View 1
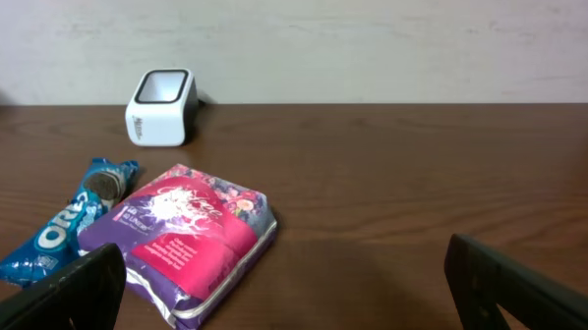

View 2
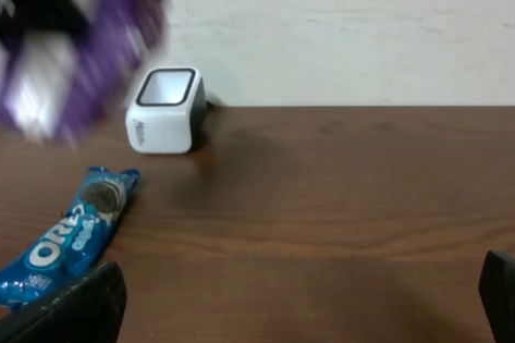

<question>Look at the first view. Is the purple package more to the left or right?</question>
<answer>left</answer>
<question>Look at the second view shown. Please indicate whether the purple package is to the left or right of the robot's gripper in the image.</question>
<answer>left</answer>
